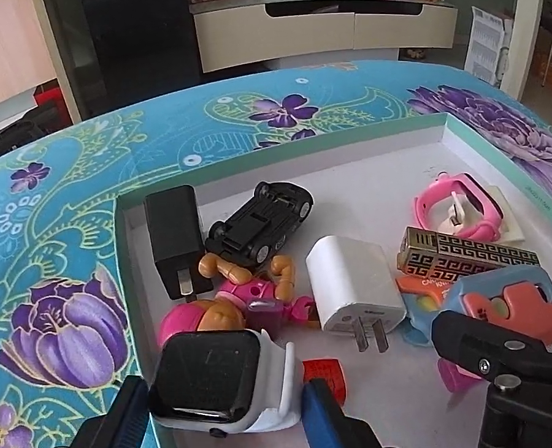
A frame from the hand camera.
Operator: Could you tell me how far apart the clamped white smartwatch at (x=215, y=382) and the surface at (x=76, y=269) really are? Reply in plain English.
Robot: The vector from the clamped white smartwatch at (x=215, y=382) to the surface at (x=76, y=269) has a length of 6.8 in.
Operator: Which of the clamped white smartwatch at (x=215, y=382) or the surface at (x=53, y=117) is the shorter distance from the camera? Reply in plain English.
Robot: Comparing the clamped white smartwatch at (x=215, y=382) and the surface at (x=53, y=117), the smaller distance from the camera belongs to the clamped white smartwatch at (x=215, y=382).
Operator: How far back from the lens is the surface at (x=76, y=269)? Reply in plain English.
Robot: Seen from the camera, the surface at (x=76, y=269) lies at a depth of 9.0 in.
Operator: Check whether the distance from the camera to the surface at (x=250, y=236) is below 11 in. (Y/N)
Robot: Y
Operator: quick q: the surface at (x=433, y=247) farther from cam than the surface at (x=208, y=149)? (Y/N)
Robot: N
